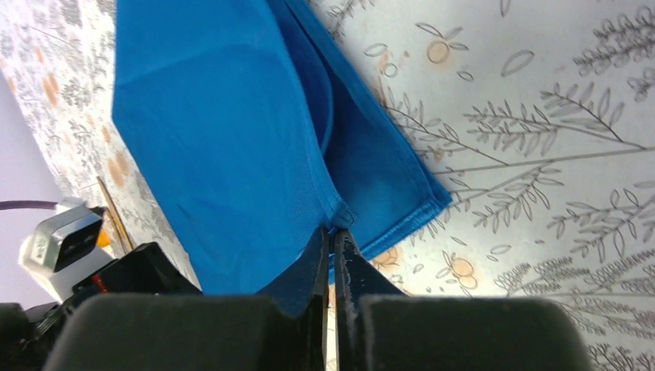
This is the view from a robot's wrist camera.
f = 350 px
1. What distance is the spot at pixel (245, 42) from the camera at? (in m) Tell me briefly.
Estimated at 0.202 m.
2. What distance is the spot at pixel (200, 227) from the camera at? (in m) Tell me briefly.
Estimated at 0.327 m.
3. What distance is the spot at pixel (520, 159) from the camera at? (in m) Tell me briefly.
Estimated at 0.129 m.
4. What distance is the spot at pixel (166, 284) from the camera at? (in m) Tell me briefly.
Estimated at 0.331 m.
5. What distance is the spot at pixel (481, 247) from the camera at? (in m) Tell me briefly.
Estimated at 0.152 m.
6. What distance is the spot at pixel (648, 49) from the camera at? (in m) Tell me briefly.
Estimated at 0.097 m.
7. What is the Euclidean distance between the spot at pixel (245, 42) and the spot at pixel (520, 159)? (in m) Tell me briefly.
Close to 0.158 m.
8. Checking: how far is the spot at pixel (416, 179) from my camera right now? (in m) Tell me briefly.
It's about 0.161 m away.
